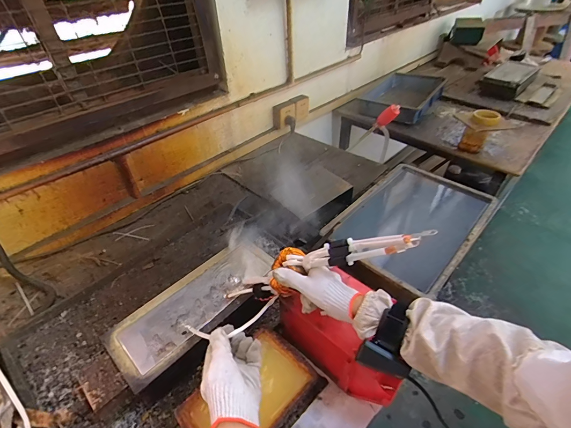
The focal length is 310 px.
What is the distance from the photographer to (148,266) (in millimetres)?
777

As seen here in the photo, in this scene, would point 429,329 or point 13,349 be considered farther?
point 13,349

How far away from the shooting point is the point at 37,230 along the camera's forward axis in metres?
0.824

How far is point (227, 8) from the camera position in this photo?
92.2 centimetres

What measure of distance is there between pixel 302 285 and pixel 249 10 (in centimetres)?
90.0

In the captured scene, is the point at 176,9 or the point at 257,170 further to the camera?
the point at 257,170

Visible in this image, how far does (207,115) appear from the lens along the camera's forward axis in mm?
1034

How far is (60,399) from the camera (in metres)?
0.557

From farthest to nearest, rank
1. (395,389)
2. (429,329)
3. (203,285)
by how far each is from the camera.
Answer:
(203,285)
(395,389)
(429,329)

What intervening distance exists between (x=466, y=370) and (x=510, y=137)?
1.306 meters

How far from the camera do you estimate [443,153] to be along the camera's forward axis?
1.317 metres

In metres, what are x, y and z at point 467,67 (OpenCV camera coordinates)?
(1.182, -0.949, 1.998)

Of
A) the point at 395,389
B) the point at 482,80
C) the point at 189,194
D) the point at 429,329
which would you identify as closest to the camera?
the point at 429,329

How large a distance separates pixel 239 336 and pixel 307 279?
0.135m

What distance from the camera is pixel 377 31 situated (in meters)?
1.610

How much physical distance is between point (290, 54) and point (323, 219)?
2.188ft

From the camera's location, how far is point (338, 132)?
5.395ft

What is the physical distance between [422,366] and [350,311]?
0.112 m

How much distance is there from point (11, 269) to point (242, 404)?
0.683 meters

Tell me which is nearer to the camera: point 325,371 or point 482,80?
point 325,371

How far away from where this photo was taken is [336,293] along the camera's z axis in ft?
1.524

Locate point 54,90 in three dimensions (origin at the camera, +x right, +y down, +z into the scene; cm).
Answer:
(-55.1, -29.4, 73.5)

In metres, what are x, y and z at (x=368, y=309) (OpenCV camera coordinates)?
(0.119, 0.135, 0.437)
